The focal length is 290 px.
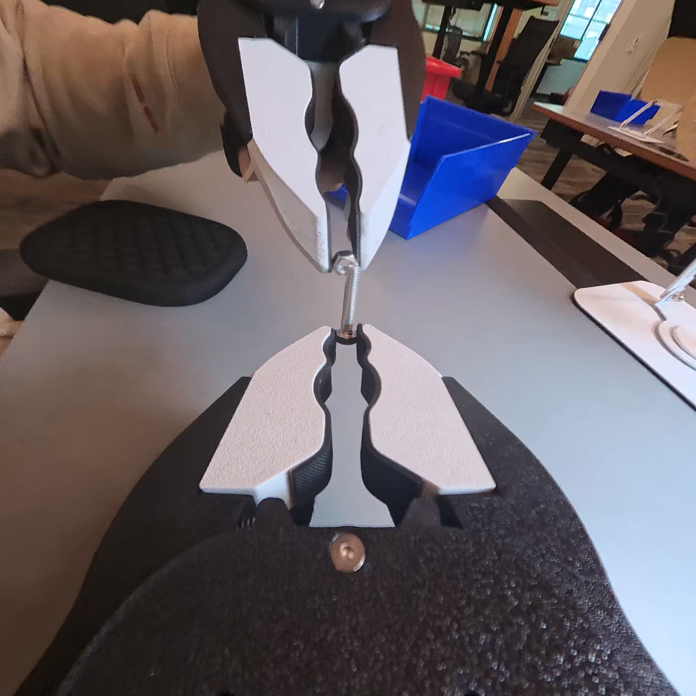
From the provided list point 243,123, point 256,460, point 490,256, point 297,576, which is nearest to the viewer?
point 297,576

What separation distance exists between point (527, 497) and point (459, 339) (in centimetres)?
22.9

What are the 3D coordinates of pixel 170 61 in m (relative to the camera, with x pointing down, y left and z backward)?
(-0.205, 0.127, -0.209)

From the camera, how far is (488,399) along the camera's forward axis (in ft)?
0.775

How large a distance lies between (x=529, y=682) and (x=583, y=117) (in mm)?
2465

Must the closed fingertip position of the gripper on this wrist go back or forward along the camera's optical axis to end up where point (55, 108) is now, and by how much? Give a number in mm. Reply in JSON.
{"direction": "forward", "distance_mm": 84}

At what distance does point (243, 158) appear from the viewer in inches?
5.27

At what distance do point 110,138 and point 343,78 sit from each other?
246mm

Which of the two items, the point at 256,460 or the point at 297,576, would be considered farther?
the point at 256,460

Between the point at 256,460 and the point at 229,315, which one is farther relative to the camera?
the point at 229,315

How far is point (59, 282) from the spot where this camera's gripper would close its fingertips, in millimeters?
275

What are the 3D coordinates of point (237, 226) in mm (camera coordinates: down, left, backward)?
(-146, 133, -350)

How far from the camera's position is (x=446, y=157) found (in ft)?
0.984

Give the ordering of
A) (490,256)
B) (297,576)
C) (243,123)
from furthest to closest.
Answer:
(490,256) > (243,123) > (297,576)

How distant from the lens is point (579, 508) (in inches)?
7.50

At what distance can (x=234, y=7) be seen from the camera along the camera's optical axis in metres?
0.114

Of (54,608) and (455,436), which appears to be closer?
(455,436)

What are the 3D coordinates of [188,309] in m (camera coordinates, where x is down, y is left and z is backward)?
(-0.034, 0.139, -0.254)

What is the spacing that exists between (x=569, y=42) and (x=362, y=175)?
22.760ft

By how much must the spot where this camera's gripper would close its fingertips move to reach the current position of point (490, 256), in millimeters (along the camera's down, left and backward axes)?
(-113, -189, -242)

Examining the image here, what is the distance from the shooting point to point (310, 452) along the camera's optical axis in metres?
0.071

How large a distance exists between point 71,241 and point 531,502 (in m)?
0.369

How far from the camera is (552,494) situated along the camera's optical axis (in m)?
0.062

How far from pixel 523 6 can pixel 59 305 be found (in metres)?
3.610

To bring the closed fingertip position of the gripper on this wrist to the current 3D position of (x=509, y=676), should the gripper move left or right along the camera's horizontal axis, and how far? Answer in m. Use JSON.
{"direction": "right", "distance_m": 0.021}

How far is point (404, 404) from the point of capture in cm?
8.5

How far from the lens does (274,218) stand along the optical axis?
0.372m
